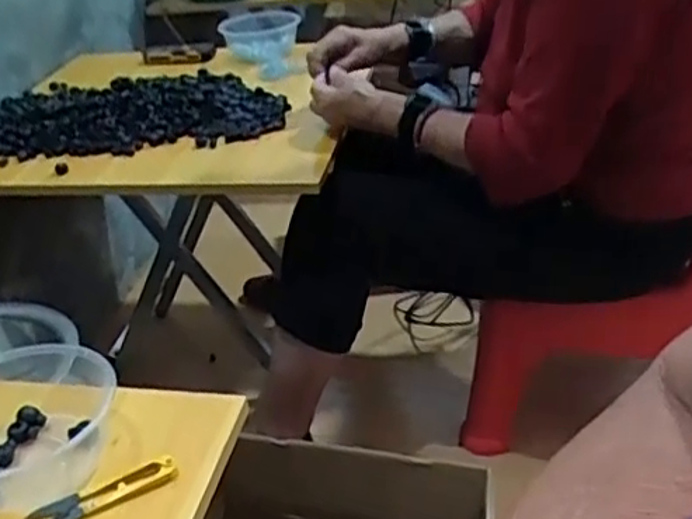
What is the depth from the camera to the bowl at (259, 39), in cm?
135.3
